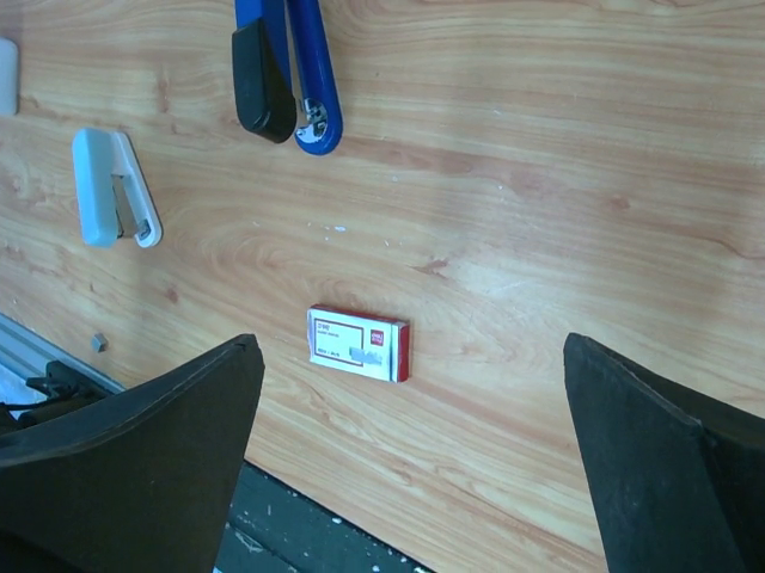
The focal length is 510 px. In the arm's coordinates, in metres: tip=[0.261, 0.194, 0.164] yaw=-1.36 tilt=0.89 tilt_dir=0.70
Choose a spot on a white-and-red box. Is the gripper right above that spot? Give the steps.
White-and-red box: at (359, 343)
Spot straight below the gripper: (544, 286)
Gap right in the picture: about -0.118 m
Gap up in the picture: about -0.043 m
Picture right, in the arm's axes = (cos(yaw), sin(yaw)) = (cos(-1.36), sin(-1.36)) = (0.209, -0.978)
Picture up, in the arm's axes = (-sin(yaw), cos(yaw)) = (0.978, 0.209)
Move = gap right * picture right + gap up * picture up = -0.118 * (0.209, -0.978) + (-0.043) * (0.978, 0.209) = (-0.067, 0.106) m
Goal = tip + move = (0.261, 0.194) + (-0.067, 0.106) = (0.194, 0.300) m
Length of the move = sqrt((-0.067)^2 + 0.106^2) = 0.125 m
Lined up (within 0.02 m)? 0.125 >= 0.02, so no
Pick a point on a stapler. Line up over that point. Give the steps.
Stapler: at (277, 116)
Spot straight below the gripper: (544, 286)
Gap right in the picture: about -0.140 m
Gap up in the picture: about 0.095 m
Picture right, in the arm's axes = (cos(yaw), sin(yaw)) = (cos(-1.36), sin(-1.36)) = (0.209, -0.978)
Picture up, in the arm's axes = (-sin(yaw), cos(yaw)) = (0.978, 0.209)
Move = gap right * picture right + gap up * picture up = -0.140 * (0.209, -0.978) + 0.095 * (0.978, 0.209) = (0.064, 0.157) m
Goal = tip + move = (0.261, 0.194) + (0.064, 0.157) = (0.325, 0.351) m
Length of the move = sqrt(0.064^2 + 0.157^2) = 0.170 m
Lined up to begin with (within 0.02 m)? 0.170 >= 0.02, so no
